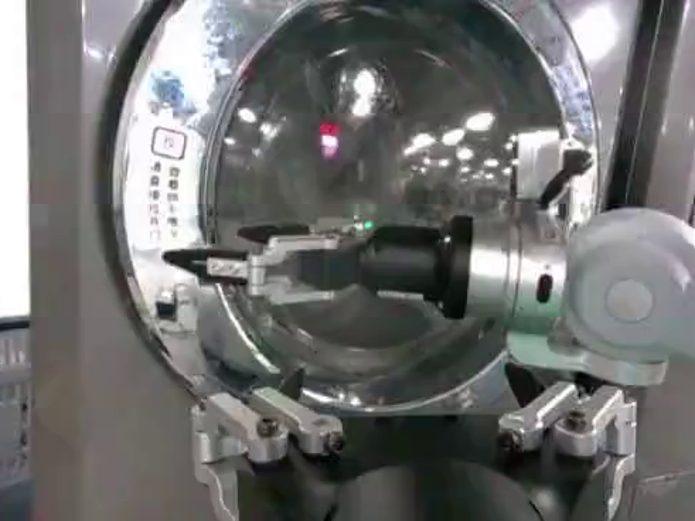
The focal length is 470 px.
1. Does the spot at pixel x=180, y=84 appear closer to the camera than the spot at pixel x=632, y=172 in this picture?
yep
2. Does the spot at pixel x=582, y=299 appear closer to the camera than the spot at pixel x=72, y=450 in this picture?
yep
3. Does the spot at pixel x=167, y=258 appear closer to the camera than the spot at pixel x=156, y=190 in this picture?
yep
